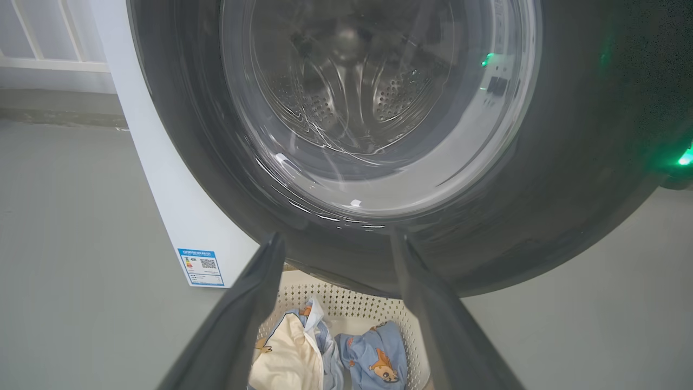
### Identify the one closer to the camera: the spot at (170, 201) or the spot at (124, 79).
the spot at (124, 79)

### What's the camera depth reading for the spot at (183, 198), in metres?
~0.410 meters

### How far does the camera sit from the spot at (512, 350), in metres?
~0.512 meters

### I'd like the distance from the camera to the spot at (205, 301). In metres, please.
~0.524 meters

